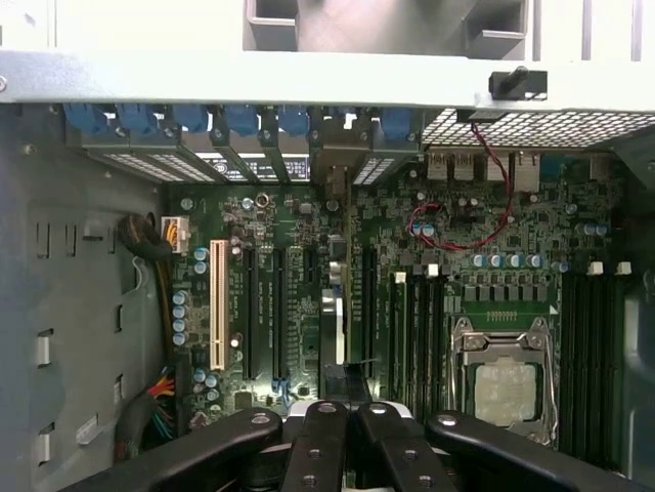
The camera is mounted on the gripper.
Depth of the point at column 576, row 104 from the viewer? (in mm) About 133 millimetres.
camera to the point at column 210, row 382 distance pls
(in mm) About 271 millimetres.
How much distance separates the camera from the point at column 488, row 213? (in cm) About 28.3 centimetres.
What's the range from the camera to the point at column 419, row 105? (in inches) About 5.1 inches.
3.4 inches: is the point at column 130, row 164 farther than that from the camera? Yes.
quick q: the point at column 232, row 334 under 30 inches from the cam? Yes.
